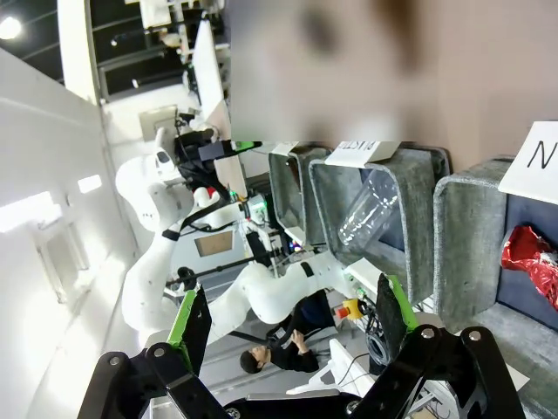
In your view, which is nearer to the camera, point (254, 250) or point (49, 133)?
point (254, 250)

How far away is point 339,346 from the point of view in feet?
3.73

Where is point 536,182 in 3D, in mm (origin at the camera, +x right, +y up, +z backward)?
(208, 27, -194)

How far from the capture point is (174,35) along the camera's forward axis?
156.50 inches

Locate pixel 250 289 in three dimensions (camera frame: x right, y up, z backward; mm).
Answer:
(-82, -215, -898)

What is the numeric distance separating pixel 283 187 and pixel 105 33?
511.6 centimetres

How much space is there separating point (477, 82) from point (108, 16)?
563.8 centimetres

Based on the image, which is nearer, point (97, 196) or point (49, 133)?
point (49, 133)

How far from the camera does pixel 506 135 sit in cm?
29.0

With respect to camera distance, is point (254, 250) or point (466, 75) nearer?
point (466, 75)

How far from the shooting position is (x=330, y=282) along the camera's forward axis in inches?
38.75

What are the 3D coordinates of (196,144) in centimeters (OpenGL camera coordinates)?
(-17.5, 14.9, -64.5)

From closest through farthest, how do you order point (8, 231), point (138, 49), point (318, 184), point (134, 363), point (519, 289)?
point (134, 363) → point (519, 289) → point (318, 184) → point (8, 231) → point (138, 49)

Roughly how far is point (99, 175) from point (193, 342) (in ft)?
16.16

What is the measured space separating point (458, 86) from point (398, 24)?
140mm

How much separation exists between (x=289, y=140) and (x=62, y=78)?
16.132 ft

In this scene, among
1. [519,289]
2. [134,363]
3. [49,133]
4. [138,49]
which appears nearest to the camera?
[134,363]

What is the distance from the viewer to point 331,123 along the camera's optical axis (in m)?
0.69

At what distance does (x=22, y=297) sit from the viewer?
1593 millimetres

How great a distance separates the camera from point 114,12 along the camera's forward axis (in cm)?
392.8

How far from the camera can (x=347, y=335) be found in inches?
95.59

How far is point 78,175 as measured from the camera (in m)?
3.31

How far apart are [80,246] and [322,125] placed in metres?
3.15
